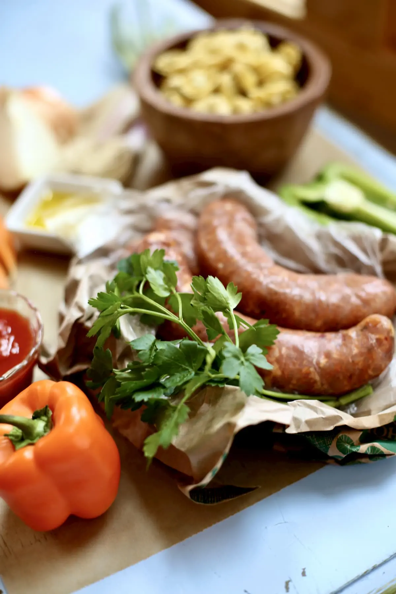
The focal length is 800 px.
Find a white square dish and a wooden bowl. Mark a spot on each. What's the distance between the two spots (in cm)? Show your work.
White square dish: at (38, 195), depth ≈ 62.8 cm
Wooden bowl: at (233, 131), depth ≈ 59.0 cm
Offset across the image ≈ 15.8 cm
Depth offset = 62.8 - 59.0 = 3.8 cm
Total distance = √(offset across the image² + depth offset²) = √(15.8² + 3.8²) = 16.3 cm
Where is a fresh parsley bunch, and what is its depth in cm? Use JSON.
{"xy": [173, 359], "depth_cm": 46.1}
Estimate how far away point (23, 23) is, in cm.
93.1
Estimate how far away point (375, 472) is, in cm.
48.8
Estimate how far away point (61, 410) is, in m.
0.46
